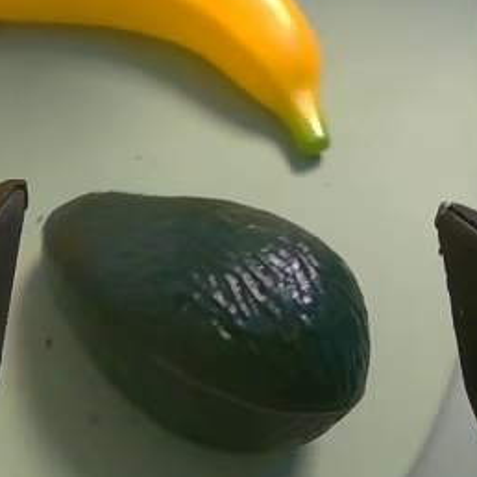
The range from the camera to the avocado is 0.163m.
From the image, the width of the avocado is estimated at 0.074m.
